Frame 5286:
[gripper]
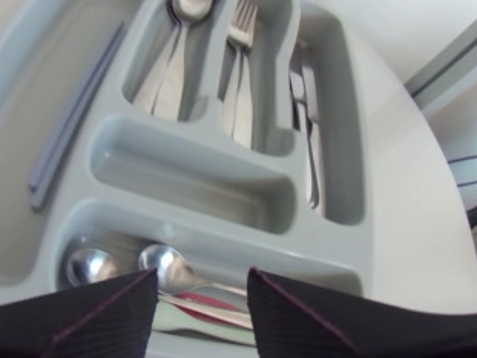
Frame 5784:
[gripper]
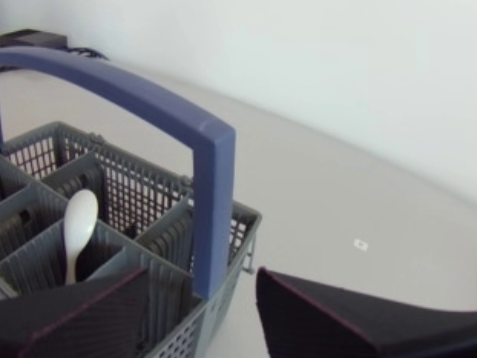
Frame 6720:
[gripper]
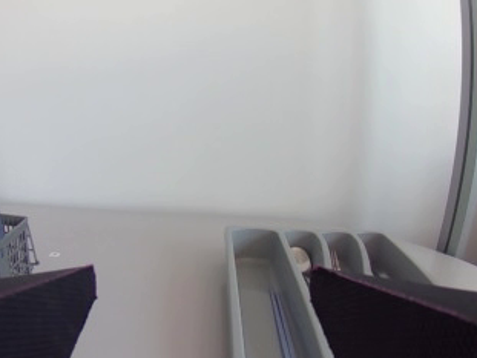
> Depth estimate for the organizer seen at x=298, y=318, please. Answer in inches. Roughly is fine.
15
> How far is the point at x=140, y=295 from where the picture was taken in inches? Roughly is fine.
17
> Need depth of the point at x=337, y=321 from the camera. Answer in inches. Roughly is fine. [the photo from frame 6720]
3
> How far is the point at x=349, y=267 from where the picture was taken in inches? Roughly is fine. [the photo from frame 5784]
15
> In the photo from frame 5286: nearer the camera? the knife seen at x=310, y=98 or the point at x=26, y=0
point at x=26, y=0
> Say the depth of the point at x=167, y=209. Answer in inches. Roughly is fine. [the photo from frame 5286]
7
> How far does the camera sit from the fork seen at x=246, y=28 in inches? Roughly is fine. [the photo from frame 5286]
13
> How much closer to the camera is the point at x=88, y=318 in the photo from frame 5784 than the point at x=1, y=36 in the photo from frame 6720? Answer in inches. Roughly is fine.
24
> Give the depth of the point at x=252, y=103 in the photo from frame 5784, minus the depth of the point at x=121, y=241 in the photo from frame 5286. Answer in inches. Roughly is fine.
21
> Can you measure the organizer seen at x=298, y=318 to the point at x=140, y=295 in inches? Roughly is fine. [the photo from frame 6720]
8
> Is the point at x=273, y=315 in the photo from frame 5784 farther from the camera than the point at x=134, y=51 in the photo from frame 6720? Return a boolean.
false
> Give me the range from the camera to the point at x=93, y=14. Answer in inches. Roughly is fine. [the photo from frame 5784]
33
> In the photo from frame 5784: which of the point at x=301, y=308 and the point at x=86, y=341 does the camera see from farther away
point at x=301, y=308
